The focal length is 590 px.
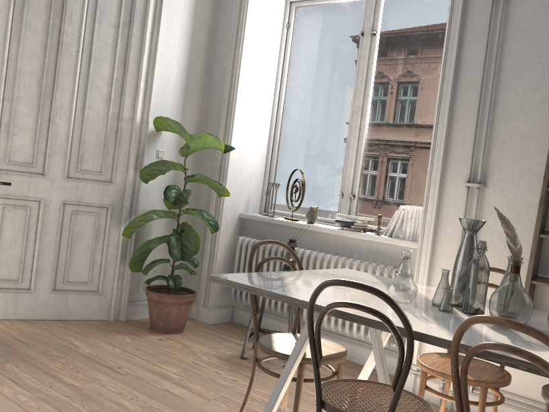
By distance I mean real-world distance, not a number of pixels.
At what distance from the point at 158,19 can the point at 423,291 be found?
9.92 feet

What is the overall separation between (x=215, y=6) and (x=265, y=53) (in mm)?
593

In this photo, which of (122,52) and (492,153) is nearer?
(492,153)

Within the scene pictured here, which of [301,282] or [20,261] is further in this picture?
[20,261]

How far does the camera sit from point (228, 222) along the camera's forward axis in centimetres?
499

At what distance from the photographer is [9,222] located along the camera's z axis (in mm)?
4286

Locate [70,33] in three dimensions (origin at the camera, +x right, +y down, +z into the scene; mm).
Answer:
(-1497, -1272, 4342)

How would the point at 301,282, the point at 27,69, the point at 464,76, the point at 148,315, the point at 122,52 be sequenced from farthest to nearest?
the point at 148,315
the point at 122,52
the point at 27,69
the point at 464,76
the point at 301,282

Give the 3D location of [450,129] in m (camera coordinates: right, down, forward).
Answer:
(1.10, -0.48, 3.68)

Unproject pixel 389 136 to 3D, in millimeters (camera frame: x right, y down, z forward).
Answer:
(884, -536, 4532)

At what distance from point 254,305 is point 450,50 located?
2.06 m

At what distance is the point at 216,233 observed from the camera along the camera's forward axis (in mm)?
4951

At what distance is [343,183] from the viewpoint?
4.76 metres

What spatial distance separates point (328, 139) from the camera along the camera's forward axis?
193 inches

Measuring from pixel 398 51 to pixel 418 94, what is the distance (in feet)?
1.28

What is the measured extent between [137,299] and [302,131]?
77.3 inches

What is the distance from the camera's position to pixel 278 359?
4156mm

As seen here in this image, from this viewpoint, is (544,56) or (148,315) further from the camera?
(148,315)

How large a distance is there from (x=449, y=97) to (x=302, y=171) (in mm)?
1472

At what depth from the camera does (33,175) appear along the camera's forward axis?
4305 mm

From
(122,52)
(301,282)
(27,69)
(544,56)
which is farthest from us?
(122,52)

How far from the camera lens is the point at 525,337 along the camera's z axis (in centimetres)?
207

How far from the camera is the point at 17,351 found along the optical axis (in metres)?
3.66
